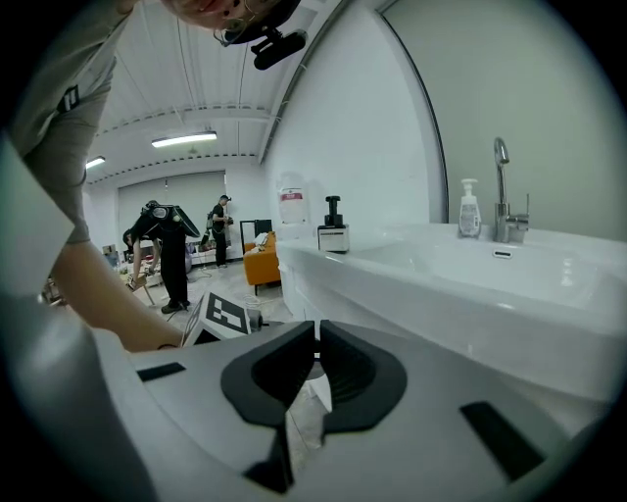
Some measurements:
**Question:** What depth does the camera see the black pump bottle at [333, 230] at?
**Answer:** About 32.4 cm.

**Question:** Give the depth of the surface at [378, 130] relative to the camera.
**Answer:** Around 56.8 cm.

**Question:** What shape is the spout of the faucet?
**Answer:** Curved, like an upside-down U.

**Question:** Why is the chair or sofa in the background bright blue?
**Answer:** It's orange, not blue.

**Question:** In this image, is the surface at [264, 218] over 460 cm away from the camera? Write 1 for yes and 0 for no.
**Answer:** 0

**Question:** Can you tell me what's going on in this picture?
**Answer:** A fisheye view from a gripper shows a white sink with a faucet and pump bottles on the right, while people in dark clothes stand or bend over in a bright room behind.

